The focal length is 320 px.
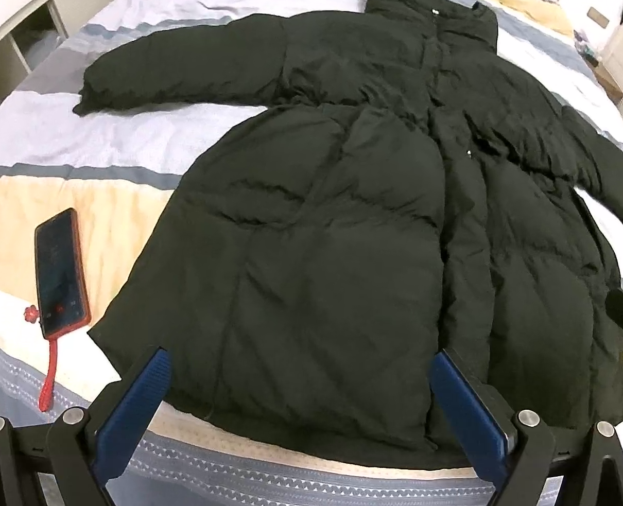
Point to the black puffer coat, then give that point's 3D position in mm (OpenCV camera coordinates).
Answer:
(346, 268), at (24, 11, 221)

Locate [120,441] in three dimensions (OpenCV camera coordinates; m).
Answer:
(-0.051, 0.050, 0.062)

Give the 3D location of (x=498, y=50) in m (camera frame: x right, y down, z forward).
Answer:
(0.445, -0.477, 0.534)

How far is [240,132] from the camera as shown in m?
0.287

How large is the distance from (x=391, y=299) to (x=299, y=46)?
0.394 meters

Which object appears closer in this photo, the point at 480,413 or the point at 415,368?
the point at 480,413

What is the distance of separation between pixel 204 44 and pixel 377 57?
0.260m

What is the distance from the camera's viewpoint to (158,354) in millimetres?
92

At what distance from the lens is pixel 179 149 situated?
1.128 feet

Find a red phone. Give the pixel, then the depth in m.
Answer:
(60, 276), 0.271 m

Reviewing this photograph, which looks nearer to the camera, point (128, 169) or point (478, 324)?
point (478, 324)

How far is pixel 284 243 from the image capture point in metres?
0.236

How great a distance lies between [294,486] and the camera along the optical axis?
0.204 metres

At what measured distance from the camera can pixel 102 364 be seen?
0.245 meters

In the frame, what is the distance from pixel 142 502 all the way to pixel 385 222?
329 mm

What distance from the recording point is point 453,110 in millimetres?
364

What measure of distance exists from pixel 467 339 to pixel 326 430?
0.120 metres

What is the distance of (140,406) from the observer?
75mm

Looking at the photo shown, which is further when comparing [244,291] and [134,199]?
[134,199]
